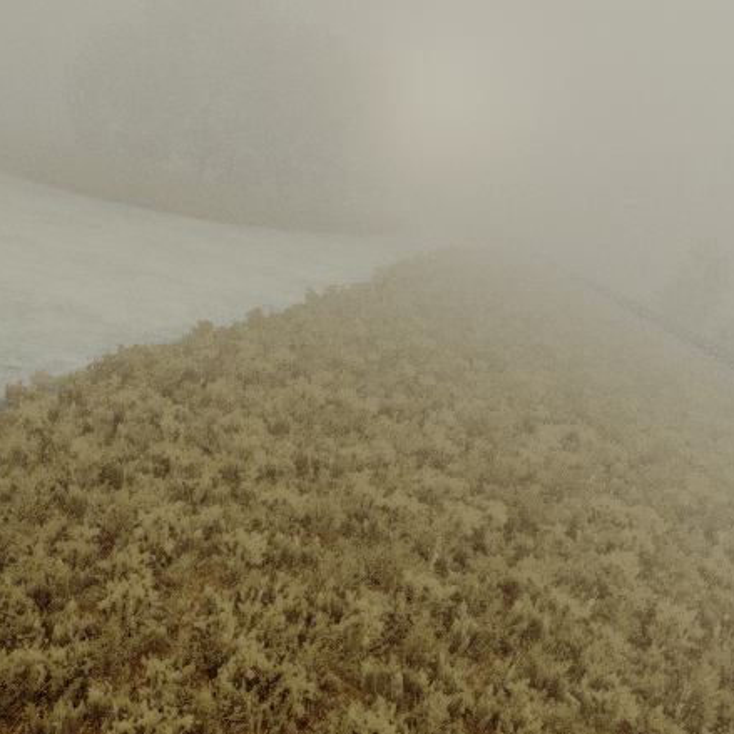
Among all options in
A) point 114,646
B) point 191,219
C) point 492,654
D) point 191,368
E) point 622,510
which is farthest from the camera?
point 191,219

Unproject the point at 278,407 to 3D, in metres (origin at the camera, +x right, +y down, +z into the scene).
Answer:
(-1.70, 0.71, 10.35)

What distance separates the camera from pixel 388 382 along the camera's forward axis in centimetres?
1252

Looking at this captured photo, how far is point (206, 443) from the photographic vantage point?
9223 millimetres

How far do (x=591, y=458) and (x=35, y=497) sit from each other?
34.2 ft

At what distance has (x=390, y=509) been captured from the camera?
27.9 feet

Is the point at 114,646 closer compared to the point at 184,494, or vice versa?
the point at 114,646

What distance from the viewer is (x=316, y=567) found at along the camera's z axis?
7.34 m

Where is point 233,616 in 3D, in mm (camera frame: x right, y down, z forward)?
(-1464, 2682, 6147)

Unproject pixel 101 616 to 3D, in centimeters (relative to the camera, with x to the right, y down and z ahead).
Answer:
(-280, 258, 592)

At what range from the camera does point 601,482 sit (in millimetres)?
11167

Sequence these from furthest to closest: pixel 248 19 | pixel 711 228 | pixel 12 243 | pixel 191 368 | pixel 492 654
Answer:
pixel 711 228 → pixel 248 19 → pixel 12 243 → pixel 191 368 → pixel 492 654

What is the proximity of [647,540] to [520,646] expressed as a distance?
3524mm

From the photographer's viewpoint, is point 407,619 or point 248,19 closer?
point 407,619

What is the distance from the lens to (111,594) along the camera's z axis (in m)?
5.99

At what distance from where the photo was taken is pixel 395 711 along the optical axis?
543 cm

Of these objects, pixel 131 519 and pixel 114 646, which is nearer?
pixel 114 646

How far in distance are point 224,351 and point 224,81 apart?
34541 millimetres

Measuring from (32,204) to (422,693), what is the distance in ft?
87.8
